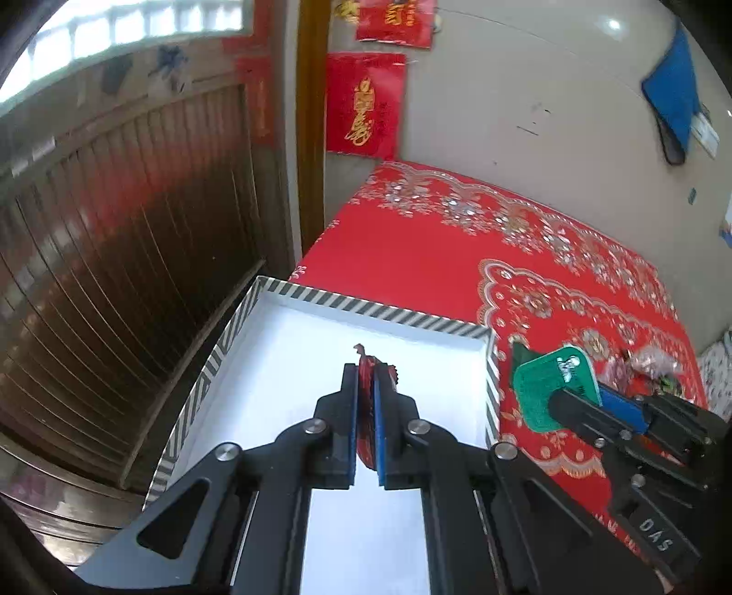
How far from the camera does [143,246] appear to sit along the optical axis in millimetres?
292

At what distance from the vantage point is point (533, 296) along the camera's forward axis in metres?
0.321

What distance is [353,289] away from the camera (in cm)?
30.0

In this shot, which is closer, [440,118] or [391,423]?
[391,423]

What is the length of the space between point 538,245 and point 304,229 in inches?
21.91

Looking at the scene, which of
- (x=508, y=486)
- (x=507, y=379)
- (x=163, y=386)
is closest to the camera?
(x=508, y=486)

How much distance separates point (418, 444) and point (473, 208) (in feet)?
1.552

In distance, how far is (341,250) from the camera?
1.121ft

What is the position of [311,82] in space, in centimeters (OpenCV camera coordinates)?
(-10.8, -46.3, 45.1)

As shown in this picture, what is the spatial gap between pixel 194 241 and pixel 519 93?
26.91 inches

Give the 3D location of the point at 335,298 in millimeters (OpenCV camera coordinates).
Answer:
(-24, -3, 245)

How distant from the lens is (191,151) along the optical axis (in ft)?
1.027

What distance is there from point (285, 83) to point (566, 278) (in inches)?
24.69

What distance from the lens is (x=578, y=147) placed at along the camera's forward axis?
1.356 feet

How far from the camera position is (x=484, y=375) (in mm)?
224

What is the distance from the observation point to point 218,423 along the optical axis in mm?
188

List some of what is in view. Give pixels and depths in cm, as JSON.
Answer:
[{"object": "striped-rim box", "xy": [380, 315], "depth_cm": 24.7}]

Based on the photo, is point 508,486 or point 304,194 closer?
point 508,486
